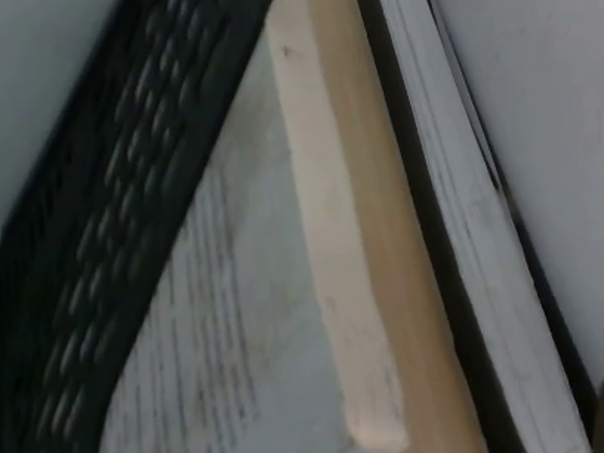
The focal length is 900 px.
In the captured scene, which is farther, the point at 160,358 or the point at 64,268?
the point at 64,268

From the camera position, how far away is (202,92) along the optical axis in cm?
24.8

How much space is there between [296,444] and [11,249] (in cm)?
29.7

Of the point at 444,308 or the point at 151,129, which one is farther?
the point at 151,129

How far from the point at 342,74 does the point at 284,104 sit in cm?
5.1

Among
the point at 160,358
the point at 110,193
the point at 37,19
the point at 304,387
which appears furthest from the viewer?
the point at 37,19

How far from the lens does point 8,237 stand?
1.454 ft

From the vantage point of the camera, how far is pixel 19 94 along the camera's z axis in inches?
15.12

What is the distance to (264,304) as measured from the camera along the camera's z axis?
18.9cm

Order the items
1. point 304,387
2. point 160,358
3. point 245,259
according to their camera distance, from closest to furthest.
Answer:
point 304,387 → point 245,259 → point 160,358

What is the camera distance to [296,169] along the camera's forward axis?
0.187 metres

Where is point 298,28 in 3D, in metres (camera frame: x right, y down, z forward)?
(-0.001, -0.048, 0.216)

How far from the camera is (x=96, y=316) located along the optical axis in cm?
30.0

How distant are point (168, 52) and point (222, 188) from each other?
0.076m

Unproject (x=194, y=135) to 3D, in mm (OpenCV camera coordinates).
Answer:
(-29, -25, 246)

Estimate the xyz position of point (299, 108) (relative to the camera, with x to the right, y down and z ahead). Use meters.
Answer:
(0.000, -0.026, 0.199)

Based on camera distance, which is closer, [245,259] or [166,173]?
[245,259]

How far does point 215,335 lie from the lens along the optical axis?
210 millimetres

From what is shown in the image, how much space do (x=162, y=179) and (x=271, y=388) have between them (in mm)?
102

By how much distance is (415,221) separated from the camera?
21.9 centimetres

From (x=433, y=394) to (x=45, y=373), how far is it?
0.206 m

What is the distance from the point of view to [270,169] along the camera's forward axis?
198 millimetres

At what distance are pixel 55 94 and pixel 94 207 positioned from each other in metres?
0.087
